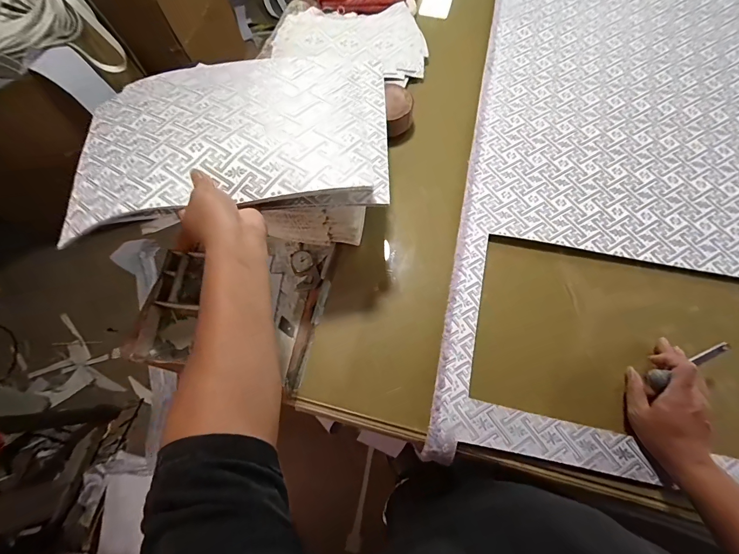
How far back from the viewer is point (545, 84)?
679mm

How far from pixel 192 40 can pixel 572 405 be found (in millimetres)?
1991

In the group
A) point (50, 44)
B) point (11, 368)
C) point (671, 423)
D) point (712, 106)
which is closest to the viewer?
point (671, 423)

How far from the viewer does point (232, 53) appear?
1772mm

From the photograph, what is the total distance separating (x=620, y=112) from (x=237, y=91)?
2.279 ft

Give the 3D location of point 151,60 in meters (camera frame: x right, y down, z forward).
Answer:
(-1.039, -1.034, 1.608)

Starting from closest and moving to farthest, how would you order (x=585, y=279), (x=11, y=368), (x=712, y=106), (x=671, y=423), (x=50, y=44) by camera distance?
(x=671, y=423)
(x=585, y=279)
(x=712, y=106)
(x=50, y=44)
(x=11, y=368)

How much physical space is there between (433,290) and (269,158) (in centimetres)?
35.9

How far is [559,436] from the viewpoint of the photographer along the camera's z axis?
45.8 centimetres

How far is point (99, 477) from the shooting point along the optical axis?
1.201 metres

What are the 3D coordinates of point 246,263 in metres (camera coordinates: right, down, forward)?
(-0.122, -0.013, 0.337)

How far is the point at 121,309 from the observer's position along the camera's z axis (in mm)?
1560

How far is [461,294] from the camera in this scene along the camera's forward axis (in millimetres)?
529

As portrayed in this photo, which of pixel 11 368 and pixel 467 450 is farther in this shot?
pixel 11 368

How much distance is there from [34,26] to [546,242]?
4.813 ft

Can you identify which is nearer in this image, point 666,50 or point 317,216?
point 317,216

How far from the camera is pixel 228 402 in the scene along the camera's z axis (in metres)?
0.285

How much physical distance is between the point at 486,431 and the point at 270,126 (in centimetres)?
49.6

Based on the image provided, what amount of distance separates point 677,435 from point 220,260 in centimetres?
56.0

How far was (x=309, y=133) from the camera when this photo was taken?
16.77 inches

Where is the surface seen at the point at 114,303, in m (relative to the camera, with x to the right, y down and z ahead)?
(-1.178, 0.123, 1.557)

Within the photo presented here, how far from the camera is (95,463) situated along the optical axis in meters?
1.208

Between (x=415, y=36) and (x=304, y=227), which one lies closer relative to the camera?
(x=304, y=227)
